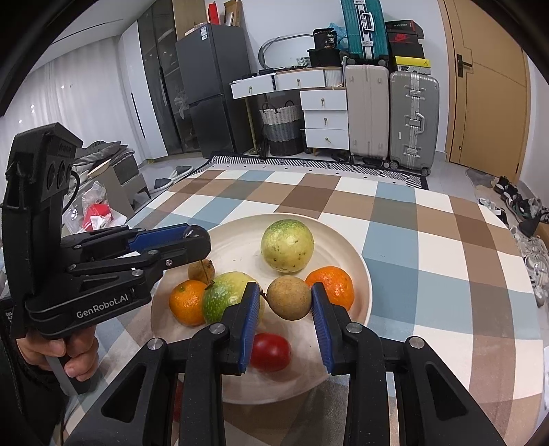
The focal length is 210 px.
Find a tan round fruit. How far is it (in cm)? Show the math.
Pixel: (289, 297)
Opposite edges: (288, 275), (288, 320)
Size in the image = 320 − 275 = 45 px
True size ≈ 2.5 cm
Depth = focal length × true size / size in the image = 210 × 2.5 / 45 = 11.7 cm
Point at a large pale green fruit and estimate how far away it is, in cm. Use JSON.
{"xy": [287, 245], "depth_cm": 19.2}
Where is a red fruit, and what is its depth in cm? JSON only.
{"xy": [271, 352], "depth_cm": 13.4}
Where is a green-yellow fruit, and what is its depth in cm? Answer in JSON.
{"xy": [223, 298], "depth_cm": 14.7}
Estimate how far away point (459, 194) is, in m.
1.15
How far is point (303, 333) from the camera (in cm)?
17.0
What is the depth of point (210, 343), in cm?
6.8
